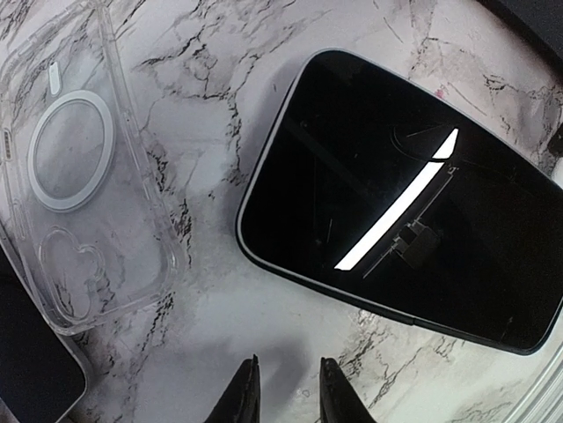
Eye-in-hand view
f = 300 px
1. Would cropping away the left half of this picture keep the phone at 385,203 in view?
yes
2. Would the case at 97,242 appear on the left or right if this photo were shown mirrored?
right
